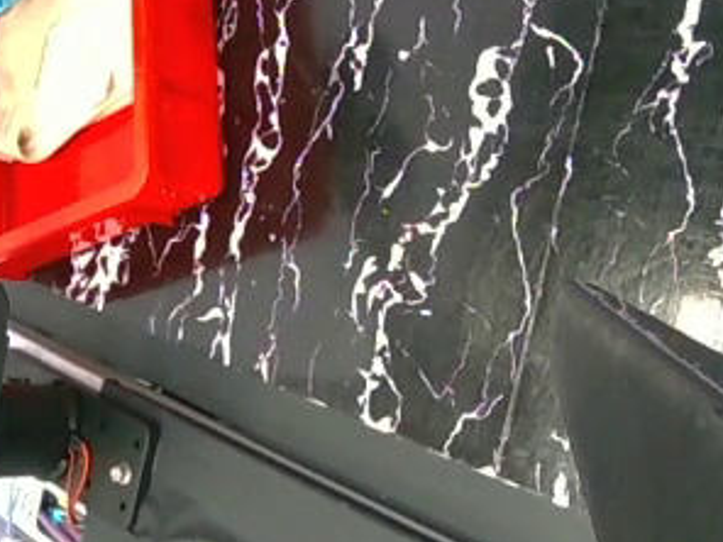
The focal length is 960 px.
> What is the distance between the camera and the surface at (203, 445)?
about 22.9 inches
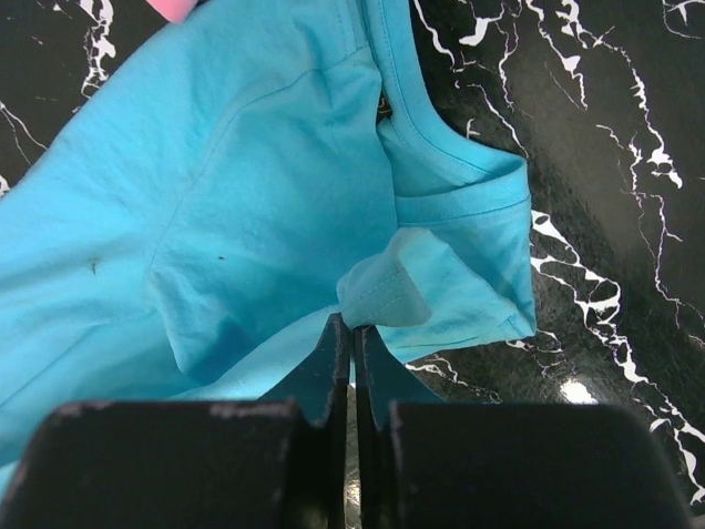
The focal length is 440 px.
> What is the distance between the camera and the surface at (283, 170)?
about 9.8 inches
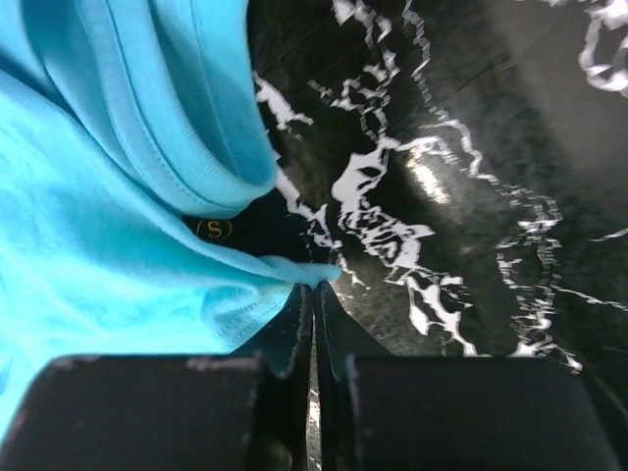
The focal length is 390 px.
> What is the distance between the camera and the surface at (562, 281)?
about 5.9 inches
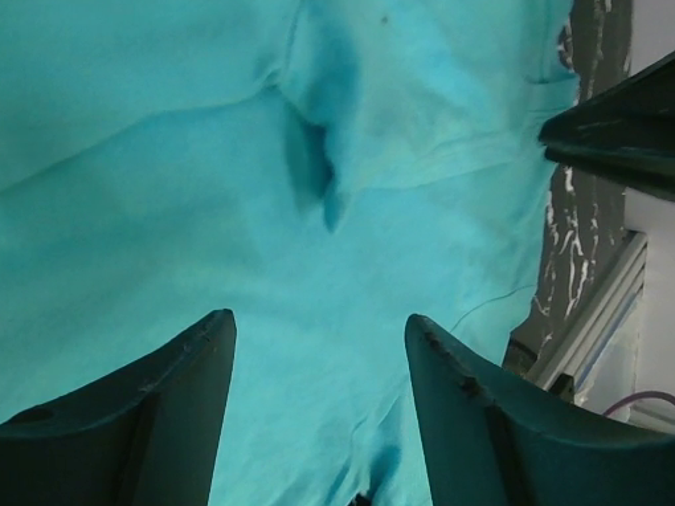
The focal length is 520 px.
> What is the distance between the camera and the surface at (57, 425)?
about 2.7 inches
